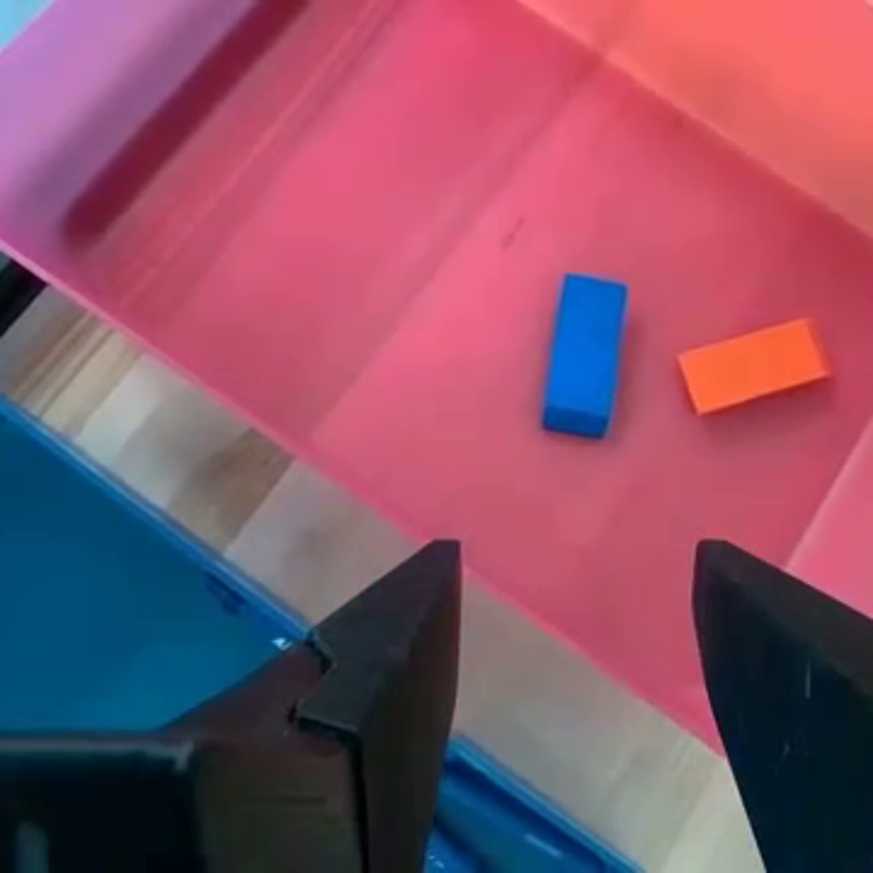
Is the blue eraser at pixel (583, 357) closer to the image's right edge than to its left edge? yes
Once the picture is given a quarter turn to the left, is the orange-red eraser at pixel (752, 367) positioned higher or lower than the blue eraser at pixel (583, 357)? higher
